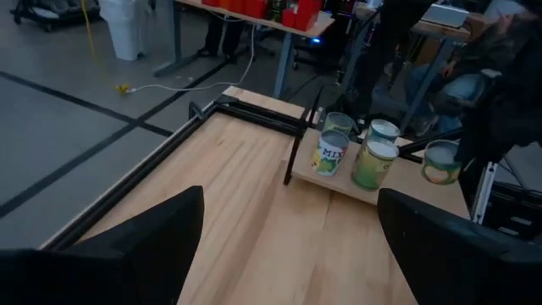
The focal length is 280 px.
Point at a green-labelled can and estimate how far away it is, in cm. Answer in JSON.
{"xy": [378, 152], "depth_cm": 55.9}
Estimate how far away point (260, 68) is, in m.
3.37
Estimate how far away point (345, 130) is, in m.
0.64
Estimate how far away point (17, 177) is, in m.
1.58
